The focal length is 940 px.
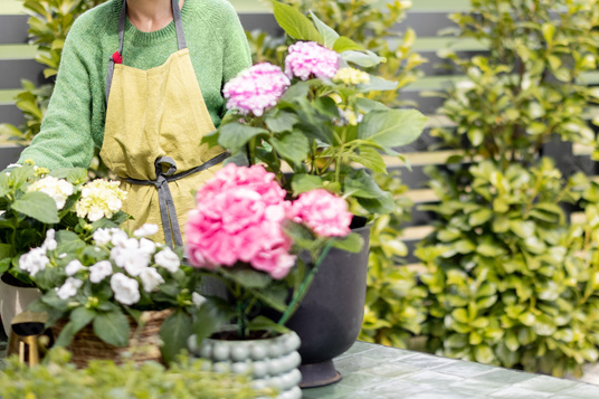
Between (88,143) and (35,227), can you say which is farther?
(88,143)

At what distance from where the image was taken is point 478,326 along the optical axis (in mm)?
3745

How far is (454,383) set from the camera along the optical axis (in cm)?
168

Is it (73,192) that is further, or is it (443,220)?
(443,220)

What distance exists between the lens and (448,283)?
12.6ft

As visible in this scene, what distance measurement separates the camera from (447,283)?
3.84 metres

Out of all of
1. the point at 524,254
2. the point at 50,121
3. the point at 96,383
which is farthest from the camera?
the point at 524,254

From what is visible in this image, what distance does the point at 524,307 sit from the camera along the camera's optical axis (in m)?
3.78

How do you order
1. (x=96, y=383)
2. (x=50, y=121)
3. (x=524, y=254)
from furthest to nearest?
(x=524, y=254) → (x=50, y=121) → (x=96, y=383)

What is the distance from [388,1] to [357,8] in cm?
22

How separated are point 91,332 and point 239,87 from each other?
46 cm

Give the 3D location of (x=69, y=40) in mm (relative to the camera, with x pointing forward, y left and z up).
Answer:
(2293, 561, 388)

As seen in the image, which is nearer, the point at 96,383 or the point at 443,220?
the point at 96,383

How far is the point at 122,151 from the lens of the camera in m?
2.31

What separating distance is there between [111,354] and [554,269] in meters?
2.62

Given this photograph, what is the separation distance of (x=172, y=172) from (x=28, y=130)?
3.80 ft

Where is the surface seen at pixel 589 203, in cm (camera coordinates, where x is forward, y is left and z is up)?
(400, -124, -2)

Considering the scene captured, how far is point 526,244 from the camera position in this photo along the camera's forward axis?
3724mm

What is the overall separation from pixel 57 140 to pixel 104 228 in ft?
2.00

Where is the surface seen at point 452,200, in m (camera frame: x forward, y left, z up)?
(3.87, -0.63, 0.00)

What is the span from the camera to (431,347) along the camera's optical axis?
12.8 feet

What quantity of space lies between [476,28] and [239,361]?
9.26ft

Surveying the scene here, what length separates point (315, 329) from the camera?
61.2 inches
